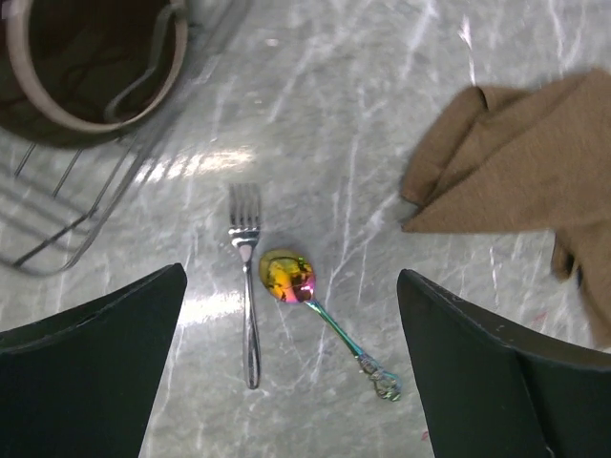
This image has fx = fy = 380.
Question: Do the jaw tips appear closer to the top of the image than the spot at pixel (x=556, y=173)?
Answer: No.

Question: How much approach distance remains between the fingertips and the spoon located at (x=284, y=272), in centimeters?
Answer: Roughly 8.6 cm.

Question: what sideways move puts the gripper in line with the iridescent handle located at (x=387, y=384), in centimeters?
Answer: Close to 8.7 cm to the right.

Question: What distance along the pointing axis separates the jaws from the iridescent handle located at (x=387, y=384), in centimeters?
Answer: Something like 3.7 cm.

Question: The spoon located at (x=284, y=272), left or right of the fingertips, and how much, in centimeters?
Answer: It comes to 1.1 cm to the left.

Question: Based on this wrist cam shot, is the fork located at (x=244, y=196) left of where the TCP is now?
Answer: Yes.

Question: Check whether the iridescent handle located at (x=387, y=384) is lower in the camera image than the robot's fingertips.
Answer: Yes.

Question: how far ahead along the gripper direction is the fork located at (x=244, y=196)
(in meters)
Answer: Approx. 0.150 m.

